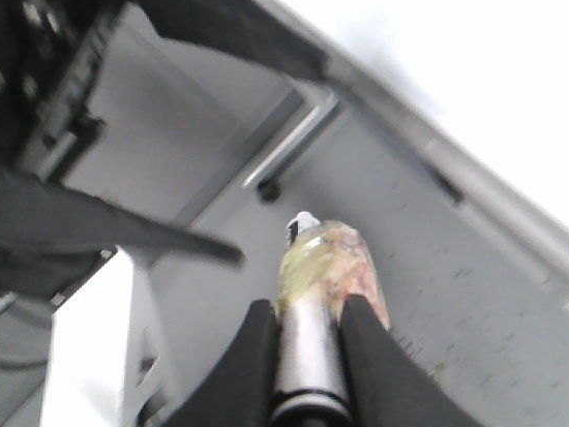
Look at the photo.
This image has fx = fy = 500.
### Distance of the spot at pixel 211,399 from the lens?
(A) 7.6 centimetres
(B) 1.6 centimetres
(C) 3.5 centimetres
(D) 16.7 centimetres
(A) 7.6 centimetres

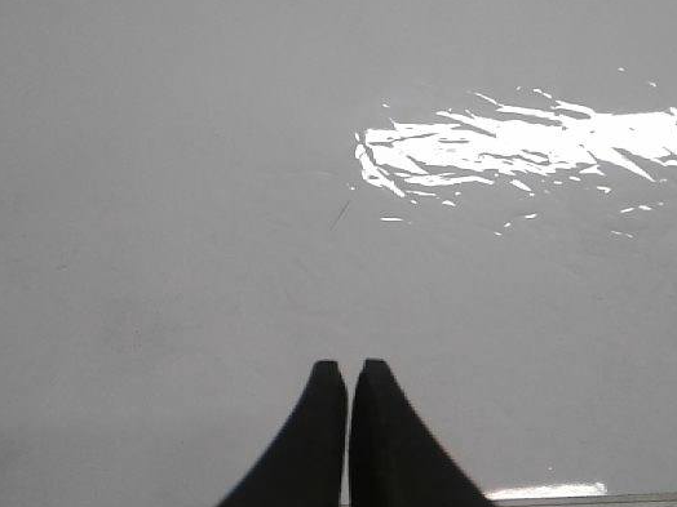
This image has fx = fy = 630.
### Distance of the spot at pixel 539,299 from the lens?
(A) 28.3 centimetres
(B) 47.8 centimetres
(A) 28.3 centimetres

